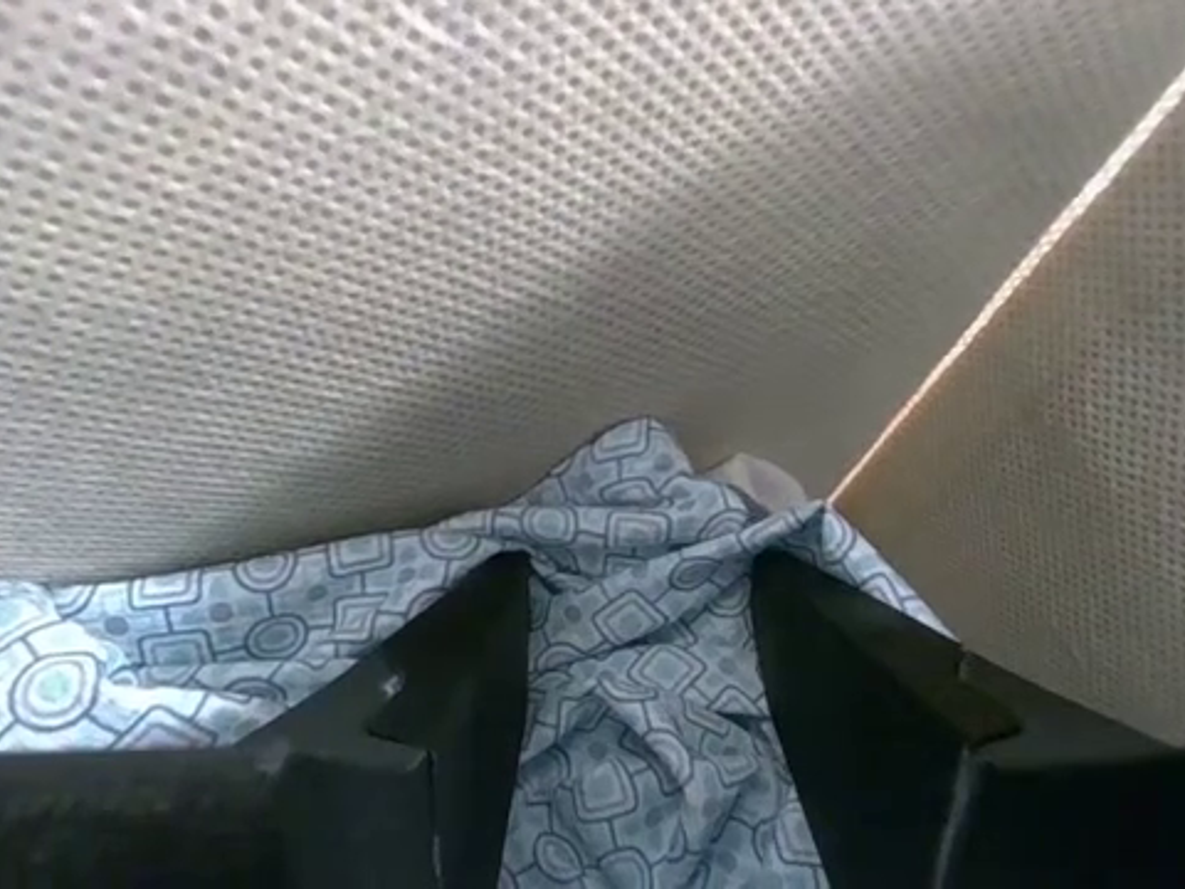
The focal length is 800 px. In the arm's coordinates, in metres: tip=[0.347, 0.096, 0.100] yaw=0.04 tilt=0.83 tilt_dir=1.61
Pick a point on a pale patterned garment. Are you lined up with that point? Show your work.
Pale patterned garment: pixel (615, 593)
Spot straight below the gripper: (647, 582)
Gap right in the image ≈ -0.005 m
Gap up in the image ≈ -0.002 m
Image right, in the arm's axes = (cos(yaw), sin(yaw)) = (cos(0.04), sin(0.04)) = (0.999, 0.040)
Image up, in the arm's axes = (-sin(yaw), cos(yaw)) = (-0.040, 0.999)
Move = gap right × image right + gap up × image up = -0.005 × (0.999, 0.040) + (-0.002) × (-0.040, 0.999) = (-0.005, -0.002) m
Target = tip + move = (0.347, 0.096) + (-0.005, -0.002) = (0.342, 0.094) m
Length of the move = √((-0.005)² + (-0.002)²) = 0.005 m
Lined up (within 0.02 m)? 0.005 < 0.02, so yes
